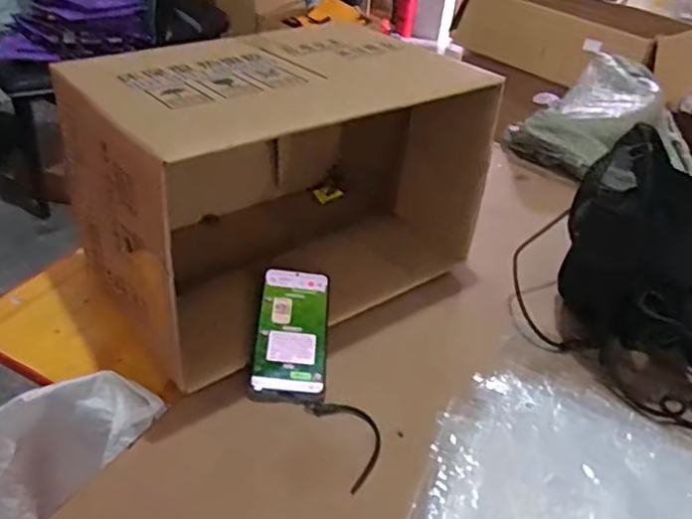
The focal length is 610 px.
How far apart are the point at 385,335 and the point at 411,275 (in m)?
0.13

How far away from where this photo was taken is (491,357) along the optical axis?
26.61 inches

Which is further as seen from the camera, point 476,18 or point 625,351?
point 476,18

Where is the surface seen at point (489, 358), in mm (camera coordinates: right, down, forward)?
(160, 110, 675)

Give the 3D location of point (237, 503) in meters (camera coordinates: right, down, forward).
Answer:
(-0.091, 0.204, 0.505)

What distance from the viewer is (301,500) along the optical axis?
0.52 meters

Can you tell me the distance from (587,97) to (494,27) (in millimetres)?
1196

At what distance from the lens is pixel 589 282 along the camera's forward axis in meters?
0.72

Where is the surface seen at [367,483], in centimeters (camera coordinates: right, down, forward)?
(1.9, 20.0, 54.1)

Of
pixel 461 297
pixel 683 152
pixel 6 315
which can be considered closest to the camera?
pixel 6 315

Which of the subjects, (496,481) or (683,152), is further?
(683,152)

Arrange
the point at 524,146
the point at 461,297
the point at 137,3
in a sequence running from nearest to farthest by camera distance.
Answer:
the point at 461,297, the point at 524,146, the point at 137,3

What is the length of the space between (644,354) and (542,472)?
256 millimetres

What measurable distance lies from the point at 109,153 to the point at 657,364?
63.6 centimetres

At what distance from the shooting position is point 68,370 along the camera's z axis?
25.10 inches

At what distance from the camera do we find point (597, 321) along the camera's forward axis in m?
0.71

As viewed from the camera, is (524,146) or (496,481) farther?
(524,146)

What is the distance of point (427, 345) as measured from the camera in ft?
2.22

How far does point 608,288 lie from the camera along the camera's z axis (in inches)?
27.73

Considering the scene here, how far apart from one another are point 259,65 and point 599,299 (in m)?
0.47

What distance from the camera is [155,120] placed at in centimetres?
52.5

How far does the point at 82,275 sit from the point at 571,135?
847 millimetres

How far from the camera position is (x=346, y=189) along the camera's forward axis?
36.62 inches
